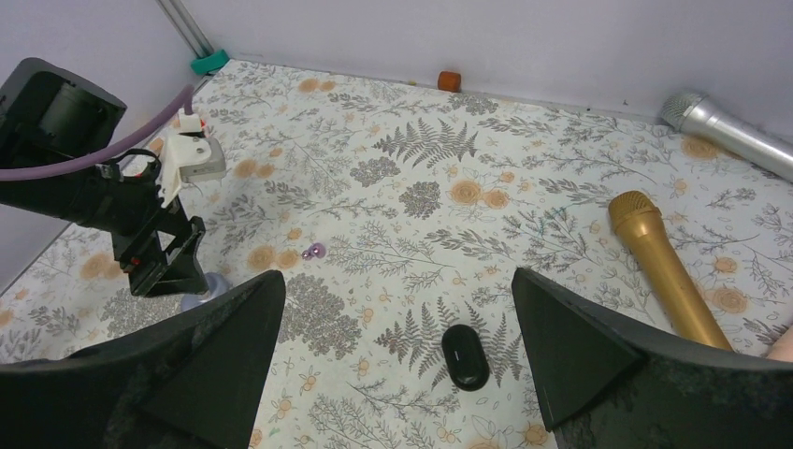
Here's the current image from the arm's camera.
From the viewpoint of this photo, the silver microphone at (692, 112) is 48.2 cm away.
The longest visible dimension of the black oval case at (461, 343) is 6.5 cm.
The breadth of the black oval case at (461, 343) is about 3.9 cm.
